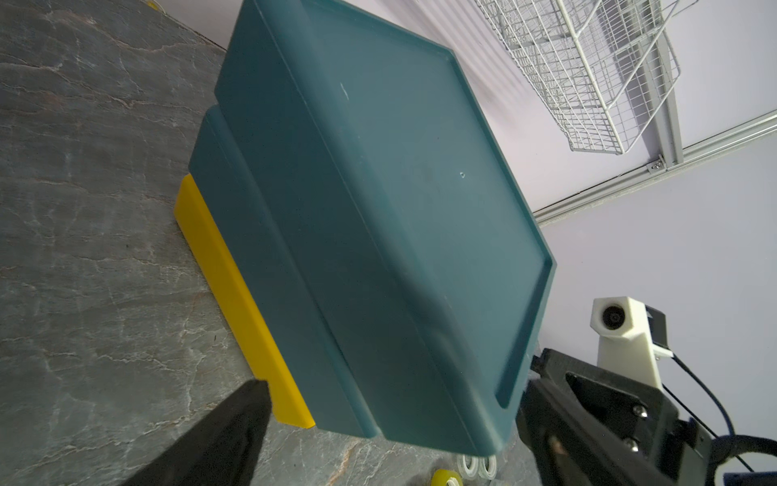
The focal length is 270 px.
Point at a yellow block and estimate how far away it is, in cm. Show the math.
Position in the image: (192, 215)
Edges: (179, 189), (298, 426)
Span in pixels = sqrt((298 - 179)**2 + (426 - 189)**2) = 265 px
True span ~ 19.8 cm
Depth = focal length * true span / span in pixels = 270 * 19.8 / 265 = 20.2 cm
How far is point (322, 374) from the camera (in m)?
0.166
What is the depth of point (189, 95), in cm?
30.0
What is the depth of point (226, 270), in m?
0.206
